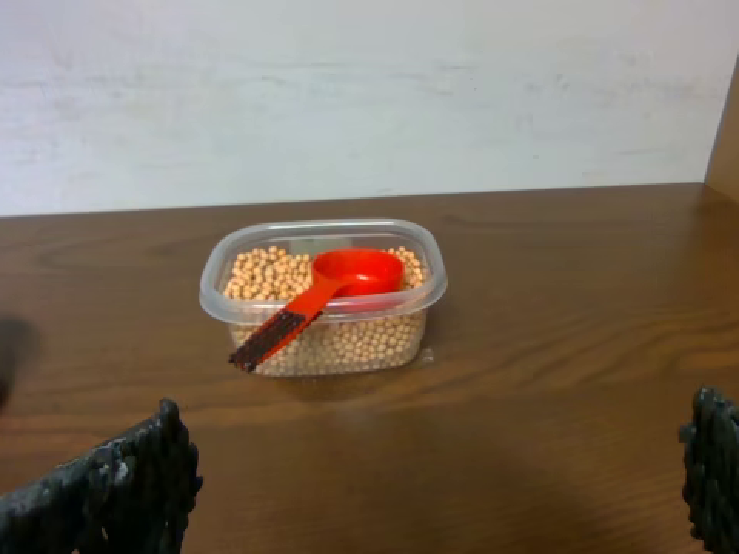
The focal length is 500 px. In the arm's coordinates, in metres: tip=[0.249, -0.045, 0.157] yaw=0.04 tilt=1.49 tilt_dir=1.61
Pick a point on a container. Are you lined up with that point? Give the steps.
Container: pixel (364, 337)
Spot straight below the gripper: below the image
Offset right in the image ≈ -0.041 m
Offset up in the image ≈ 0.196 m
Image right, in the arm's axes = (cos(yaw), sin(yaw)) = (cos(0.04), sin(0.04)) = (0.999, 0.040)
Image up, in the arm's axes = (-sin(yaw), cos(yaw)) = (-0.040, 0.999)
Move = offset right * image right + offset up * image up = -0.041 * (0.999, 0.040) + 0.196 * (-0.040, 0.999) = (-0.049, 0.194) m
New position = tip + move = (0.249, -0.045) + (-0.049, 0.194) = (0.200, 0.149) m
Distance to move = sqrt((-0.049)^2 + 0.194^2) = 0.200 m
Lined up (within 0.02 m)? 0.200 >= 0.02, so no
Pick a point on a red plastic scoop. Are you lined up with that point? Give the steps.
Red plastic scoop: pixel (357, 271)
Spot straight below the gripper: below the image
Offset right in the image ≈ -0.051 m
Offset up in the image ≈ 0.250 m
Image right, in the arm's axes = (cos(yaw), sin(yaw)) = (cos(0.04), sin(0.04)) = (0.999, 0.040)
Image up, in the arm's axes = (-sin(yaw), cos(yaw)) = (-0.040, 0.999)
Move = offset right * image right + offset up * image up = -0.051 * (0.999, 0.040) + 0.250 * (-0.040, 0.999) = (-0.061, 0.248) m
New position = tip + move = (0.249, -0.045) + (-0.061, 0.248) = (0.188, 0.203) m
Distance to move = sqrt((-0.061)^2 + 0.248^2) = 0.255 m
Lined up (within 0.02 m)? 0.255 >= 0.02, so no
